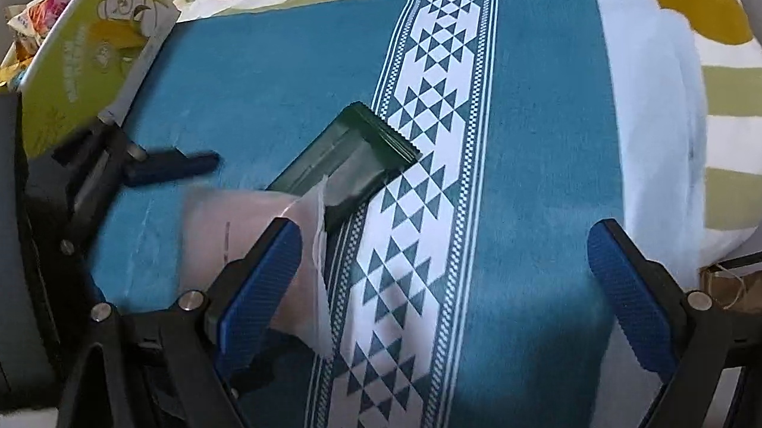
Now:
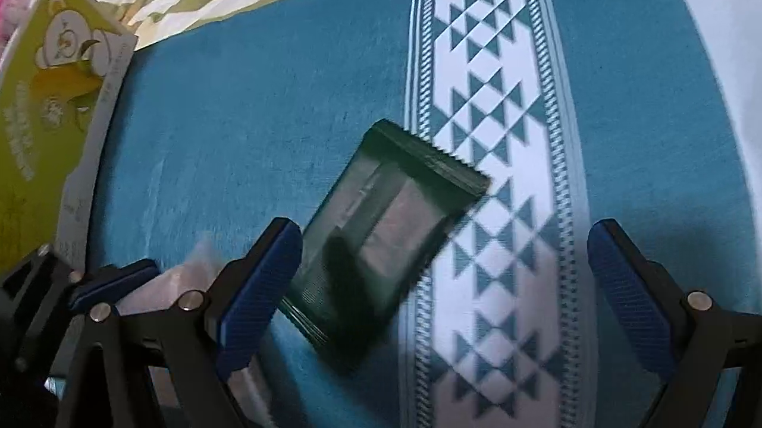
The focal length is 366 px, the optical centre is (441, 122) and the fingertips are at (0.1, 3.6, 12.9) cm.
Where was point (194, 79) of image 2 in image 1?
[223, 53]
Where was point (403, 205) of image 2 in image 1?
[357, 158]
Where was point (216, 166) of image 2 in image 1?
[232, 116]
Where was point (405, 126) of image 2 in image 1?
[371, 108]
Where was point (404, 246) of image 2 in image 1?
[353, 186]
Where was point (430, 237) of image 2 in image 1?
[370, 183]
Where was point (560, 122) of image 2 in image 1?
[477, 120]
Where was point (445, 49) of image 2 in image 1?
[411, 60]
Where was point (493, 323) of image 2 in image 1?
[400, 248]
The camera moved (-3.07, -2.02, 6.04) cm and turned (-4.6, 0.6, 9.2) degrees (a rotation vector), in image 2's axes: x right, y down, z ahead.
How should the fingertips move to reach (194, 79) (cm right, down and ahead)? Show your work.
Same point in image 1: (223, 53)
Lens distortion: too large to triangulate
Depth by eye ~ 20.0 cm
Right of the camera ~ -16.3 cm
Down from the camera ~ -2.8 cm
Offset = (right, down, depth) - fingertips = (-16.3, -2.8, 20.0) - (0.1, 3.6, 12.9) = (-16.4, -6.4, 7.1) cm
Would closing now pinch that exact spot? no
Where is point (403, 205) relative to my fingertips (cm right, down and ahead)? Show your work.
Same point in image 1: (357, 158)
Lens distortion: small
With the camera's turn undone = (357, 158) rotated by (4.6, -0.6, -9.2) degrees = (358, 142)
Shift in y = 142 - 205 = -63 px
Pixels from centre = 142 - 122 = 20 px
Depth = (focal length * move down - pixels from centre * move ahead) / shift = (366 * (-2.02) - 20 * 6.04) / (-63) = (-739.32 - 120.8) / (-63) = -860.12 / (-63) = 13.7 cm
Right of the camera = (x - centre x) * depth / focal length = (403 - 441) * 13.7 / 366 = -1.4 cm
Down from the camera = (y - centre y) * depth / focal length = (205 - 122) * 13.7 / 366 = 3.1 cm
Offset = (right, down, depth) - fingertips = (-1.4, 3.1, 13.7) - (0.1, 3.6, 12.9) = (-1.5, -0.5, 0.8) cm
Would closing now pinch that exact spot? maybe
